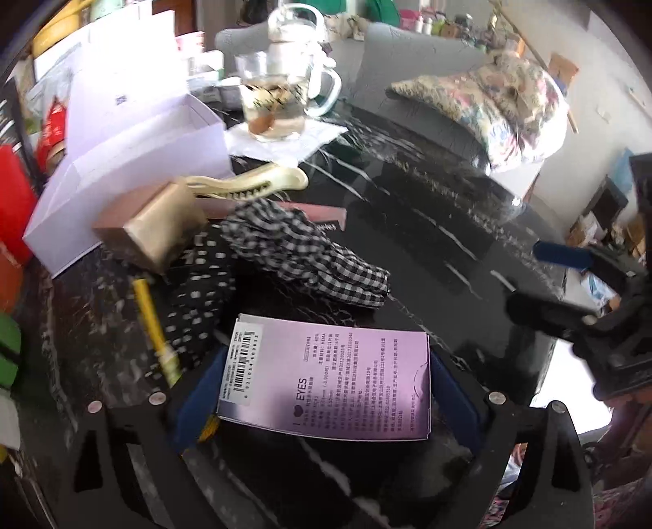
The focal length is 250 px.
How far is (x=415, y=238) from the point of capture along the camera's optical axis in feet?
0.602

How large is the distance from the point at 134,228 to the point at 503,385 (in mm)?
228

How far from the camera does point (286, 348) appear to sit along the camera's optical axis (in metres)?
0.104

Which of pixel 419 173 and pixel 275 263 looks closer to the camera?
pixel 275 263

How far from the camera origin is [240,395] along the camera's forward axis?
9.2 cm

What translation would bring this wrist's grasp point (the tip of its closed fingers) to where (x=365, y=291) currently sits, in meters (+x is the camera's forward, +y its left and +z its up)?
(0.002, -0.022, 0.026)

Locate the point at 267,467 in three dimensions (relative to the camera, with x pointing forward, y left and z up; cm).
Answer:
(9.2, 2.8, -9.3)

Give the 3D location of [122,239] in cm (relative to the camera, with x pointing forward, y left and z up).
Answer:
(10.5, 11.4, 2.0)

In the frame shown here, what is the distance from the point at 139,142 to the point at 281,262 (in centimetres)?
37.0

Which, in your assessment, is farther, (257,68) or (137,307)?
(257,68)

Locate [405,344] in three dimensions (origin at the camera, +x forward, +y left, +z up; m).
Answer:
(0.105, -0.036, -0.031)

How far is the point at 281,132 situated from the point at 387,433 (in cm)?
29.1

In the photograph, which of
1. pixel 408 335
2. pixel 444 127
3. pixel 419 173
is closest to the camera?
pixel 408 335

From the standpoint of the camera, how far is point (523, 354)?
5.12 inches

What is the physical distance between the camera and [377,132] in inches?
11.91

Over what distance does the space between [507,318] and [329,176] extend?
196 millimetres

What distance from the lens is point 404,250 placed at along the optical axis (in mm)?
175

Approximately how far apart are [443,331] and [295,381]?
96mm

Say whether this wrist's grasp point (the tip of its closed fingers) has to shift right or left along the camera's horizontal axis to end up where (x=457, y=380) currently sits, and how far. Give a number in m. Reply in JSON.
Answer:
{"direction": "right", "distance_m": 0.051}

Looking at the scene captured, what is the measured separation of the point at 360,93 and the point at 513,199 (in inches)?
18.54

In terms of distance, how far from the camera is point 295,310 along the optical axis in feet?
0.469

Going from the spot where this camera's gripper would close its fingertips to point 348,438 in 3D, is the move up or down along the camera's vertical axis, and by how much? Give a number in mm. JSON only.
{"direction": "down", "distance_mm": 30}

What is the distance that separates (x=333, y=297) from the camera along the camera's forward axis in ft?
0.424

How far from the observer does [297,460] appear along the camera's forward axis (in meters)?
0.096

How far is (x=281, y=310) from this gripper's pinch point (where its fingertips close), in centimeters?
3.1

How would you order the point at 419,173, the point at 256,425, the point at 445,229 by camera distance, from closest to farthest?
the point at 256,425 < the point at 445,229 < the point at 419,173
